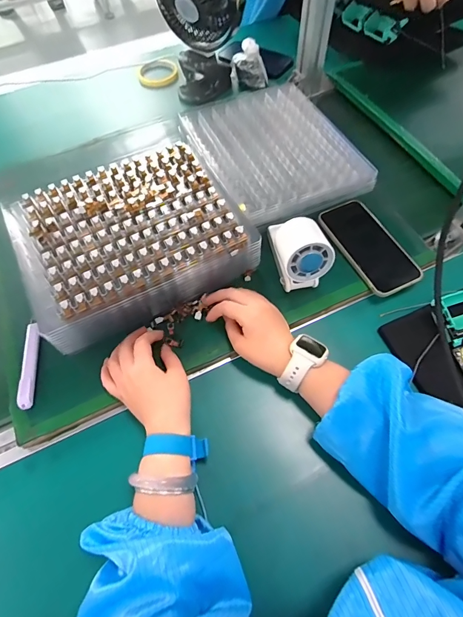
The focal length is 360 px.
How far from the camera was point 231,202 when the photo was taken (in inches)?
21.41

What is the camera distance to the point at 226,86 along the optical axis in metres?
0.762

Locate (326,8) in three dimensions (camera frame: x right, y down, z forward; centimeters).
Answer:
(16.5, -51.7, 61.9)

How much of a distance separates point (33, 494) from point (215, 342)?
94.6 centimetres

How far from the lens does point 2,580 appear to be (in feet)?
3.032

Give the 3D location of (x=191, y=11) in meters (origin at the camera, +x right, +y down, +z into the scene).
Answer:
(-0.069, -0.517, 0.624)

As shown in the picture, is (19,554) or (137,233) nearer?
(137,233)

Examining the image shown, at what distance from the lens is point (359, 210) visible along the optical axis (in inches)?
21.94

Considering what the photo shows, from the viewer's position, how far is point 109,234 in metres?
0.468

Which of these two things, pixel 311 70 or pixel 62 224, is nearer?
pixel 62 224

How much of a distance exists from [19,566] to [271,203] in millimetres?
1154

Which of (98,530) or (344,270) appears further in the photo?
(344,270)

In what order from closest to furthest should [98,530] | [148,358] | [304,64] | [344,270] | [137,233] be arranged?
[98,530] < [148,358] < [137,233] < [344,270] < [304,64]

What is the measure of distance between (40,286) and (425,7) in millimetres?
800

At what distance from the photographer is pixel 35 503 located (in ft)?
3.490

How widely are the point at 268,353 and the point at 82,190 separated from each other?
0.342m

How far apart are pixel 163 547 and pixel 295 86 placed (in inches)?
30.02

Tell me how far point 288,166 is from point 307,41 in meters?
0.284

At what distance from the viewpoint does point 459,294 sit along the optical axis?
47.9 cm

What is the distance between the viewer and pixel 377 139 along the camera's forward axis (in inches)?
27.24

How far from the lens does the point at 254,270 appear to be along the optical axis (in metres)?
0.509

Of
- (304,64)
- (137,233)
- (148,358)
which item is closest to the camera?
(148,358)

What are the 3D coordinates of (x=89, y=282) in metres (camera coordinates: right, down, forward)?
(-0.172, -0.032, 0.434)
